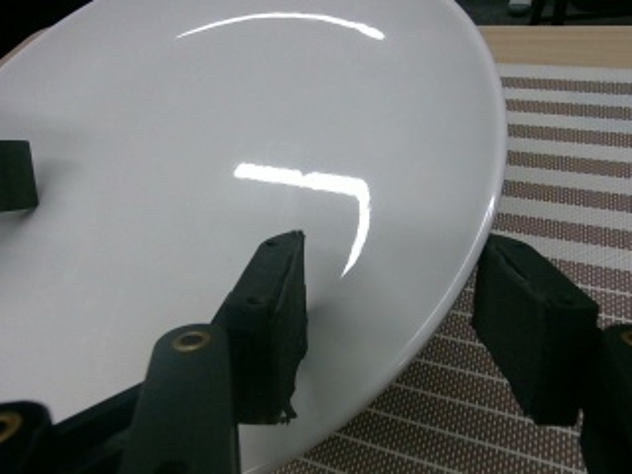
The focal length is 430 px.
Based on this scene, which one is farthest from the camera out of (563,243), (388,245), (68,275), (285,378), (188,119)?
(563,243)

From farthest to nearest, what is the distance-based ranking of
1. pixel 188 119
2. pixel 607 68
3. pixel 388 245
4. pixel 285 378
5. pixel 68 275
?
pixel 607 68
pixel 188 119
pixel 68 275
pixel 388 245
pixel 285 378

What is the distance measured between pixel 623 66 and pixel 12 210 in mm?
322

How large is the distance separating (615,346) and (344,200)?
0.232 feet

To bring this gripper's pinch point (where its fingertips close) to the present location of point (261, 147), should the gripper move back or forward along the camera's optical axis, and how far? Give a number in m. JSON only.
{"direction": "forward", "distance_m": 0.034}

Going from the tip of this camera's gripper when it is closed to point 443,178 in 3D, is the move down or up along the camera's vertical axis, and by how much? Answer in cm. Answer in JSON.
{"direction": "up", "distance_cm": 2.0}

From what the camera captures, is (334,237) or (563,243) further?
(563,243)

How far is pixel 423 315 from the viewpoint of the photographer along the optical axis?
0.08 m

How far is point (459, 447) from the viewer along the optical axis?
15.9cm

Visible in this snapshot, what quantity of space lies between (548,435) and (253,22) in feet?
0.65

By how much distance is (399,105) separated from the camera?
0.395 feet

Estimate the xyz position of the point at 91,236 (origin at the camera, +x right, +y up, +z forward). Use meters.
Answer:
(-0.072, 0.000, 0.145)

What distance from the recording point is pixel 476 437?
0.16 m

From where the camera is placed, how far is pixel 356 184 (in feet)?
0.38

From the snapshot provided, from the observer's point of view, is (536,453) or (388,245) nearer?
(388,245)

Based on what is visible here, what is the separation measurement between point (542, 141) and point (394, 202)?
17.6cm

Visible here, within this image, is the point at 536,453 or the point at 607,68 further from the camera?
the point at 607,68

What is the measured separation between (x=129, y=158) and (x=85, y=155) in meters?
0.02

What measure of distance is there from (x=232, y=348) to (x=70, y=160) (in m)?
0.14

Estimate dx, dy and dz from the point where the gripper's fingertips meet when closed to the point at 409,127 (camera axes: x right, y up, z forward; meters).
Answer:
(0.006, 0.036, 0.002)

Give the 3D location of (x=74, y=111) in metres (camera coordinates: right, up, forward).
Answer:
(-0.095, 0.050, 0.179)

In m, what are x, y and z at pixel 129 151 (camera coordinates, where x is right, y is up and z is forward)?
(-0.070, 0.033, 0.169)

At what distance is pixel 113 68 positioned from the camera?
0.18 metres

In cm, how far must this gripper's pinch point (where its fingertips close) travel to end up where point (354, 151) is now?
3.5

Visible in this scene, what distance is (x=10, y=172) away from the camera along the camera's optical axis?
0.487 feet

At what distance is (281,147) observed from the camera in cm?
14.1

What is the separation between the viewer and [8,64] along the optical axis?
0.595 ft
